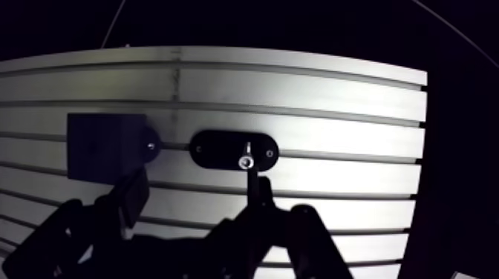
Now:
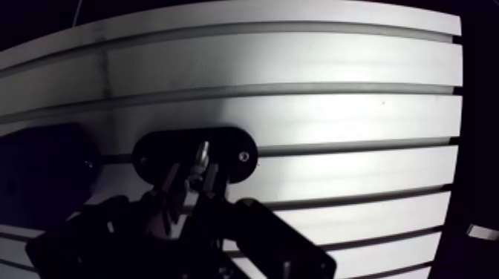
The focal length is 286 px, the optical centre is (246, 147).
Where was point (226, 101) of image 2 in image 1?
[259, 116]
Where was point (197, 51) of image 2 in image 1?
[245, 79]
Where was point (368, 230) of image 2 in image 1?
[351, 223]
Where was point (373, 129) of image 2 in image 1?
[357, 146]
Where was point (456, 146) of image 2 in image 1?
[419, 166]
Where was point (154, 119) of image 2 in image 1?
[208, 121]
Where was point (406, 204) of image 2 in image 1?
[380, 206]
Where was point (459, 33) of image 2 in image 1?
[425, 84]
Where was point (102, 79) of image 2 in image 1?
[173, 87]
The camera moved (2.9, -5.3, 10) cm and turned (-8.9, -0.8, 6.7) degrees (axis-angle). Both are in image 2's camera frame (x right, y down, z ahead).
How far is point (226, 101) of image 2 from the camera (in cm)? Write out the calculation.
Match in image 1: (259, 116)
Lens distortion: small
Without the rotation = (259, 116) rotated by (8.9, 0.8, -6.7) degrees = (257, 68)
Parallax in y = 68 - 101 = -33 px
Pixels from centre = 68 - 147 = -79 px
Depth = (focal length × move down - pixels from centre × move ahead) / parallax = (286 × (-5.3) - (-79) × 10) / (-33) = (-1515.8 - (-790)) / (-33) = -725.8 / (-33) = 22.0 cm
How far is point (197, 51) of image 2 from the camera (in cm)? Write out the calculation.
Match in image 1: (245, 79)
Lens distortion: too large to triangulate
Depth by eye ≈ 21.2 cm
